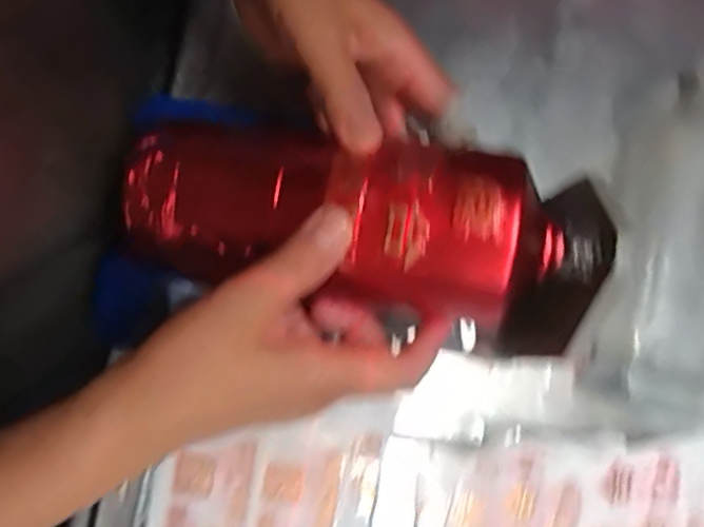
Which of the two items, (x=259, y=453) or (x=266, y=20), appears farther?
(x=259, y=453)

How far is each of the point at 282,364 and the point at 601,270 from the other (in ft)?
0.48

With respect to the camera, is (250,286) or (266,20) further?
(266,20)

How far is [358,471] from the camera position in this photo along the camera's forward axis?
36.9cm

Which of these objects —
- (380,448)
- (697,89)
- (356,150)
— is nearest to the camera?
(356,150)

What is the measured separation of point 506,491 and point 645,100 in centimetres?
27.6

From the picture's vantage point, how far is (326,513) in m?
0.37

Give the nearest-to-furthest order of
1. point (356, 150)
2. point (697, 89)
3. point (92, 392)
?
1. point (92, 392)
2. point (356, 150)
3. point (697, 89)

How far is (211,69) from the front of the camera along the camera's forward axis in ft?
1.30

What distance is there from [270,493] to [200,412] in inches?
5.16

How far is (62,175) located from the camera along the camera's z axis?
0.968 ft

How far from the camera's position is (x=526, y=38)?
0.45 metres

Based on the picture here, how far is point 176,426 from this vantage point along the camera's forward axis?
0.26m

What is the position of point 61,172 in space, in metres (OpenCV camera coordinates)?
(-0.133, -0.042, 0.294)

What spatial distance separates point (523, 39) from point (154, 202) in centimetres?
29.5

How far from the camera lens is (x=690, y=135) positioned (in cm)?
41.2

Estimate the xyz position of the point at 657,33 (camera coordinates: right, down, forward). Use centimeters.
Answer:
(21.4, -16.1, 44.8)

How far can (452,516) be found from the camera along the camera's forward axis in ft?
1.26

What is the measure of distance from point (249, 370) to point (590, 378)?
248 millimetres

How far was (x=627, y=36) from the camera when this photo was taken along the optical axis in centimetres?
45.2

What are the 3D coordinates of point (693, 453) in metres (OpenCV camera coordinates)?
(0.205, 0.114, 0.383)

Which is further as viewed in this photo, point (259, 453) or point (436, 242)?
point (259, 453)

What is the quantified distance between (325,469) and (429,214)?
0.18m
